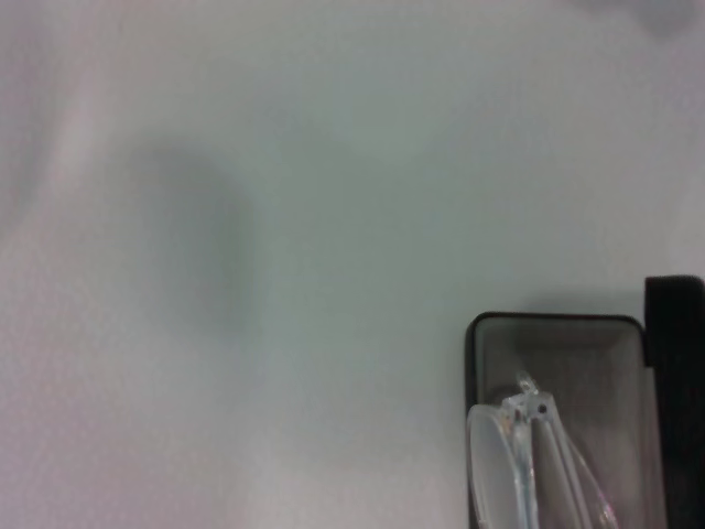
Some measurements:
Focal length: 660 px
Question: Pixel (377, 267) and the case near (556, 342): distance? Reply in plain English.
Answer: The straight-line distance between pixel (377, 267) and the case near (556, 342) is 74 mm.

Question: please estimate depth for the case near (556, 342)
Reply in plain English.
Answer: The estimated depth of the case near (556, 342) from the camera is 253 mm.

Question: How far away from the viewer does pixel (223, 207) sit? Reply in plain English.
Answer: The distance between the lens and pixel (223, 207) is 267 mm.

